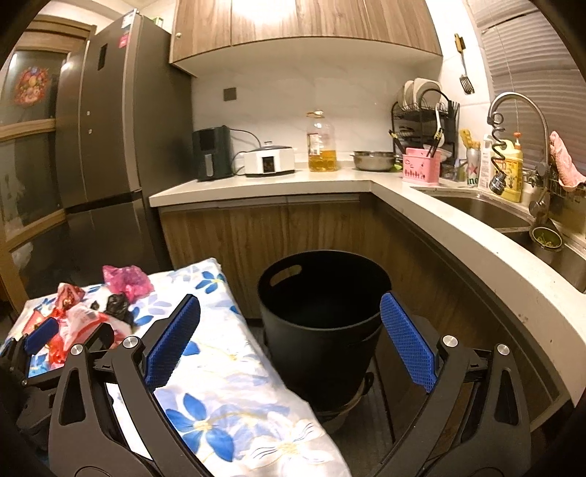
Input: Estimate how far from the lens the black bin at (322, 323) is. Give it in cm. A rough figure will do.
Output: 51 centimeters
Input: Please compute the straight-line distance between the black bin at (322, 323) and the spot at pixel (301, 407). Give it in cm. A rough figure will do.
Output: 29 centimeters
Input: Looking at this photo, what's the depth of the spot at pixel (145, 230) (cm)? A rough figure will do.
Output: 86 centimeters
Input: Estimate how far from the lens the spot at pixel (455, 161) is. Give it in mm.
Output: 833 millimeters
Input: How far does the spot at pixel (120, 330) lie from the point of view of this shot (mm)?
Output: 229 millimeters
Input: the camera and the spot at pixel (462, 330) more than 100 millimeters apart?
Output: yes
